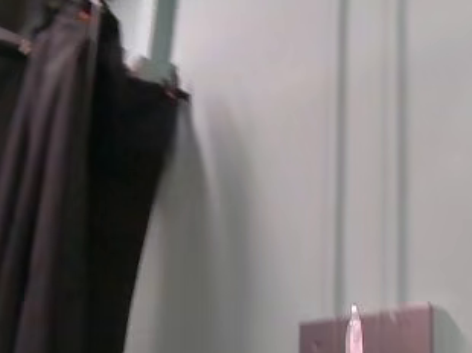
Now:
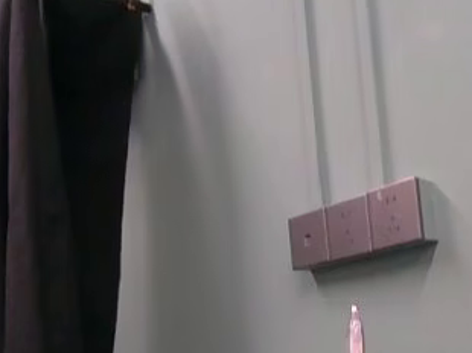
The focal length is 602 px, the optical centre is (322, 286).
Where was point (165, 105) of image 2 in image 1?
[190, 190]
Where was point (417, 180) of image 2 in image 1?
[432, 307]
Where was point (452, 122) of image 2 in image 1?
[469, 255]
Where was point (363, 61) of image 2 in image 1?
[388, 183]
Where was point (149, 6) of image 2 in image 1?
[187, 95]
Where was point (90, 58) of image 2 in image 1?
[125, 139]
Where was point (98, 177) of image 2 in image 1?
[116, 252]
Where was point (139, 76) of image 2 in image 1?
[168, 158]
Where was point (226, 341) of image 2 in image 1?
out of view
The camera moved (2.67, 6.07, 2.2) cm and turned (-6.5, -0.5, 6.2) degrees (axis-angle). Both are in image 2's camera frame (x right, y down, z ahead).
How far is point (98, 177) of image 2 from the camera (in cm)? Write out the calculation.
In image 1: (116, 252)
Lens distortion: small
Without the rotation = (116, 252) rotated by (6.5, 0.5, -6.2) degrees = (113, 206)
Shift in y = 206 − 177 = 29 px
Pixels from centre = 206 − 286 = -80 px
Depth = (focal length × move down − pixels from centre × move ahead) ÷ shift = (602 × 6.07 − (-80) × 2.2) ÷ 29 = (3654.14 − (-176)) ÷ 29 = 3830.14 ÷ 29 = 132.1 cm
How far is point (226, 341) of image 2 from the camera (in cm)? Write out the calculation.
In image 1: out of view, so can't triangulate
Estimated depth ≈ 116.0 cm
